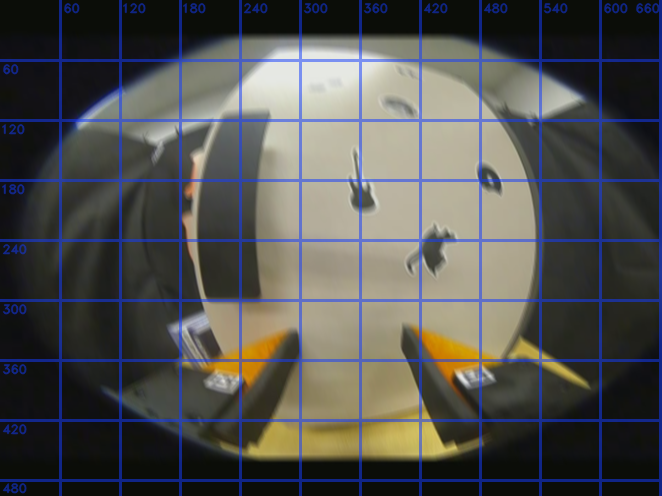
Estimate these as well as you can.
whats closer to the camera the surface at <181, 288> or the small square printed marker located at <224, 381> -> I'd say the small square printed marker located at <224, 381>.
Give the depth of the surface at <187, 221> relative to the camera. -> Roughly 32.3 inches.
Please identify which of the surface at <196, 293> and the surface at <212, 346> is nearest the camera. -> Going with the surface at <212, 346>.
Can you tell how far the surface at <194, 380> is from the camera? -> Close to 2.6 inches.
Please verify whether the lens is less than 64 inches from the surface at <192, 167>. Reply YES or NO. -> YES.
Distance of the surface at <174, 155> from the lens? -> Depth: 33.9 inches.
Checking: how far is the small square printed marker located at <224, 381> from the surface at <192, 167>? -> I'd say 43.0 inches.
